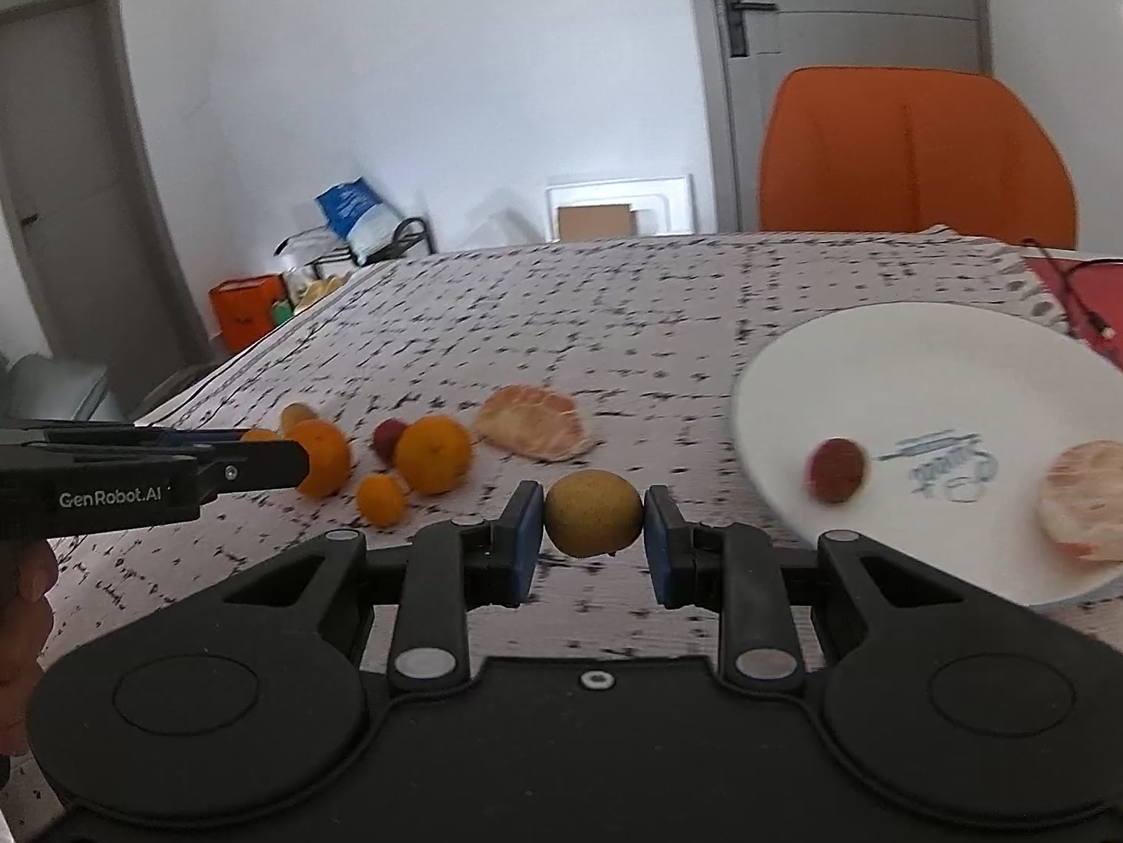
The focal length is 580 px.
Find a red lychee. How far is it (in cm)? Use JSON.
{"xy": [838, 471], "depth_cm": 21.4}
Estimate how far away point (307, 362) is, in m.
0.435
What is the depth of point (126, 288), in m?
2.021
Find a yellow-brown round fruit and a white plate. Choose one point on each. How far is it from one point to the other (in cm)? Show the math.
Yellow-brown round fruit: at (593, 511), depth ≈ 12.0 cm
White plate: at (932, 358), depth ≈ 27.5 cm
Difference across the image ≈ 18.3 cm
Depth difference = 27.5 − 12.0 = 15.5 cm
Straight-line distance = √(difference across the image² + depth difference²) = √(18.3² + 15.5²) = 24.0 cm
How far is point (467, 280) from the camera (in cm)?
54.0
